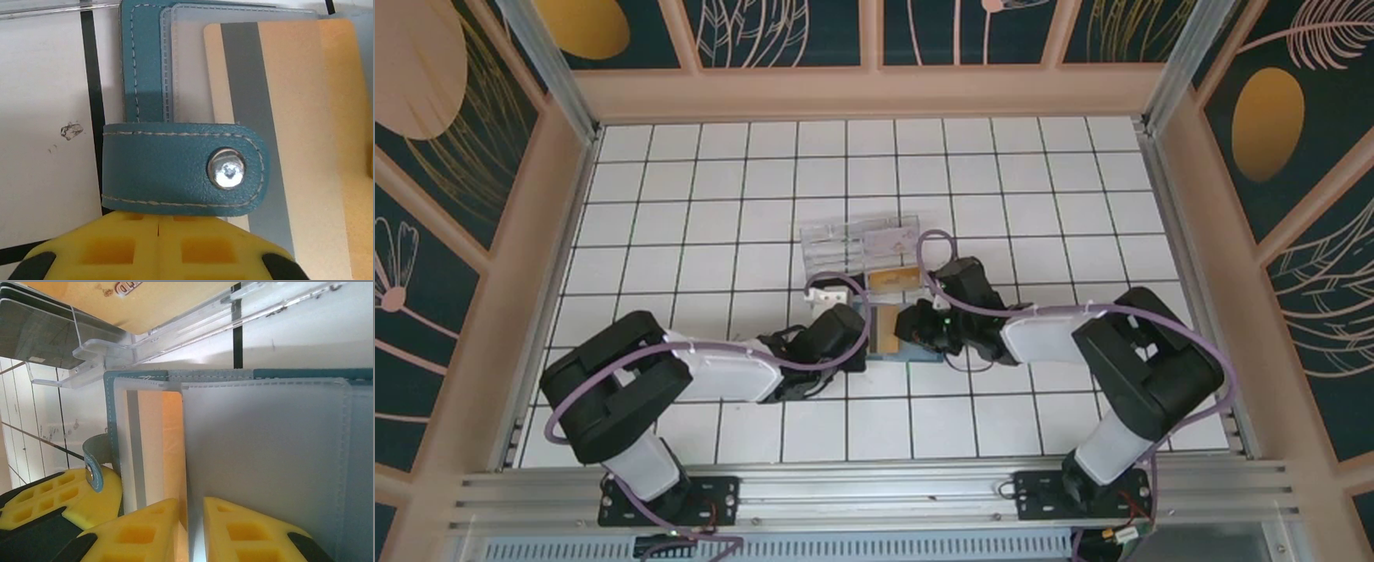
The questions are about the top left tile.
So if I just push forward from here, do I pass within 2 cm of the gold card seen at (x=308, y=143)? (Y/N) N
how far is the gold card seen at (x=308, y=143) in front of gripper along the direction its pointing Approx. 21 mm
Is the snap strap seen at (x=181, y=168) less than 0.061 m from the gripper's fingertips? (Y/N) Y
